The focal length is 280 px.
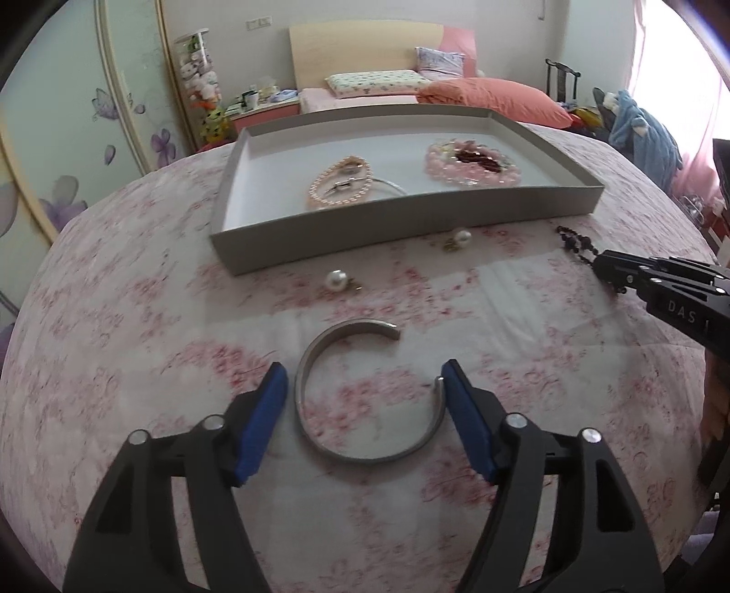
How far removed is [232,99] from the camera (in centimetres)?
152.5

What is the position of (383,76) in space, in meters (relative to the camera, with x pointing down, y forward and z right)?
(-1.504, 1.467, 0.133)

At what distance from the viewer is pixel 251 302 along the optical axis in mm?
152

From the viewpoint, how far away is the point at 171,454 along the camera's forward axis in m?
0.059

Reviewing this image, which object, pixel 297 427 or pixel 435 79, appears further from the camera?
pixel 435 79

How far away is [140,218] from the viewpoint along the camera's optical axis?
22.5 centimetres

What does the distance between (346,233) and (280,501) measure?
14.3cm

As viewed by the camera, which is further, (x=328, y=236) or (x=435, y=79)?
(x=435, y=79)

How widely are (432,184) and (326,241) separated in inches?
4.56

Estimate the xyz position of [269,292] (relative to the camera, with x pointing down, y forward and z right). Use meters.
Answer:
(-0.003, 0.156, -0.055)

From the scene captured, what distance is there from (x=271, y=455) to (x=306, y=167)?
0.240m

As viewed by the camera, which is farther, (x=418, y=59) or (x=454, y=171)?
(x=418, y=59)

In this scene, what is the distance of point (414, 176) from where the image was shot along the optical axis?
226 mm

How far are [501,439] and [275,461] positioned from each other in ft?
0.295

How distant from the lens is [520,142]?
0.272 meters

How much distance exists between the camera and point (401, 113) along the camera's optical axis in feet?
0.952

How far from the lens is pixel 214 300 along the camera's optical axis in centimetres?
15.4
